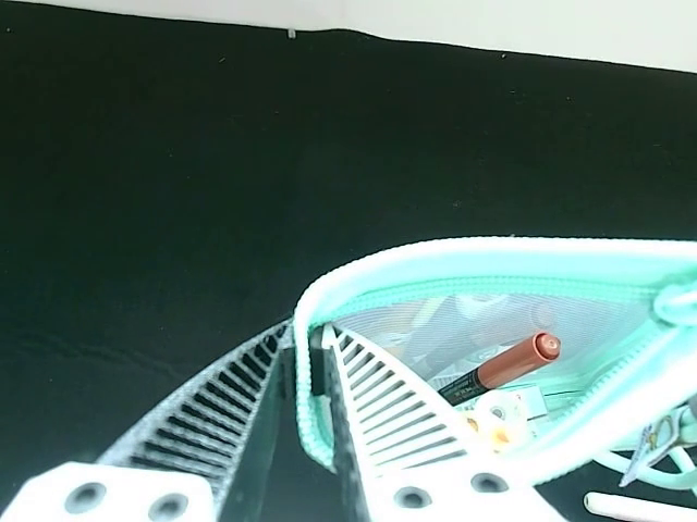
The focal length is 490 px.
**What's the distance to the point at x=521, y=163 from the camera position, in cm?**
It's roughly 30.7 cm from the lens.

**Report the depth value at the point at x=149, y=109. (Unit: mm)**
That's 299 mm.

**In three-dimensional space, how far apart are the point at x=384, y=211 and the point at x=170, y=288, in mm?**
roughly 131 mm

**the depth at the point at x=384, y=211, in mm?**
Roughly 295 mm.

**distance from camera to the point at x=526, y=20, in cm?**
31.7 cm, roughly.

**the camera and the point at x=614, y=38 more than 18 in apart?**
No

